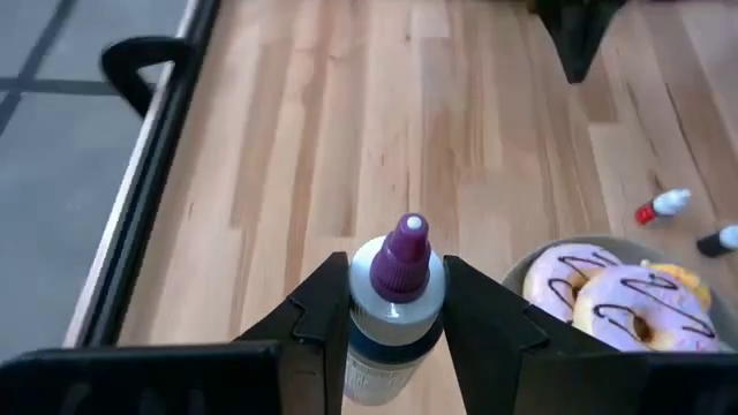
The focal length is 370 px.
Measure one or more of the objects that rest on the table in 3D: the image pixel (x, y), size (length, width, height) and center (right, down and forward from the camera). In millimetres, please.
small red bottle: [669, 203]; [18, 13, 45]; [238, 1, 302] mm

